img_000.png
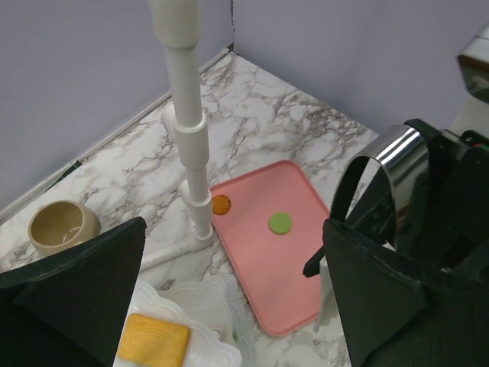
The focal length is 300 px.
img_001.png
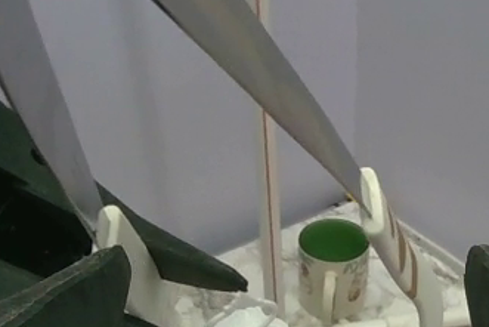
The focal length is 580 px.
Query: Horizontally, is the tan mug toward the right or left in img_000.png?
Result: Left
